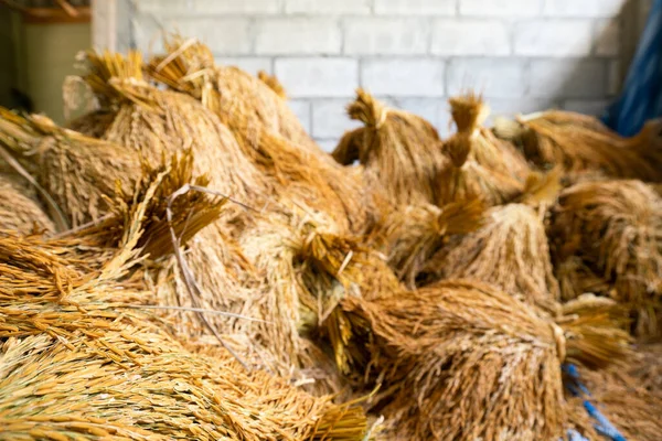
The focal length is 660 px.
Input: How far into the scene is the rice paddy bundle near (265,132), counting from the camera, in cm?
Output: 170.9 centimeters.
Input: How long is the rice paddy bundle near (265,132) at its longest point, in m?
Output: 0.680 meters.
